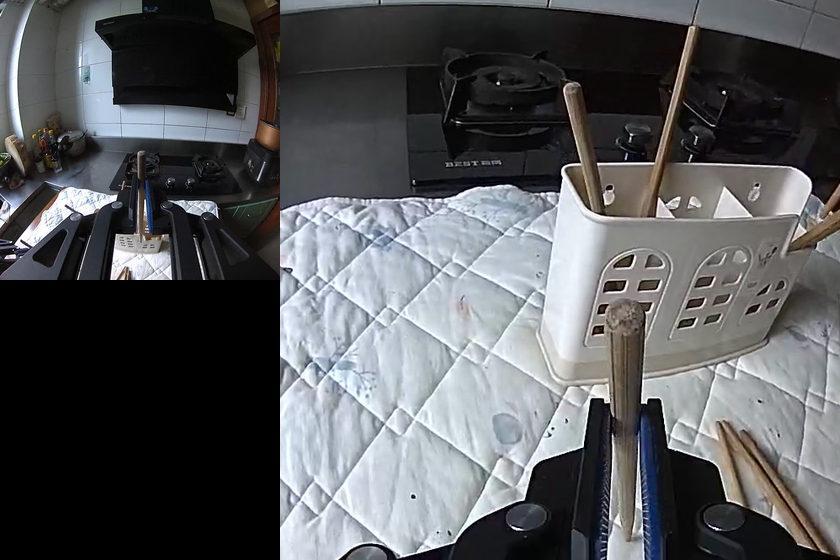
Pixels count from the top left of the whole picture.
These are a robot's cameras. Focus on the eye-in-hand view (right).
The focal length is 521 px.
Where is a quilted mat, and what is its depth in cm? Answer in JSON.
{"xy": [353, 345], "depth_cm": 34.3}
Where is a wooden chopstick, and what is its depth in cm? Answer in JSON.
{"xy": [623, 362], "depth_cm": 11.2}
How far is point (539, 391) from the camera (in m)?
0.354
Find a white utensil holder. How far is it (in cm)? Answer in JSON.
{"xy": [673, 278], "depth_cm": 32.4}
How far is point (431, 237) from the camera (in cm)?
45.4
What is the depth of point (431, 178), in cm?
56.9
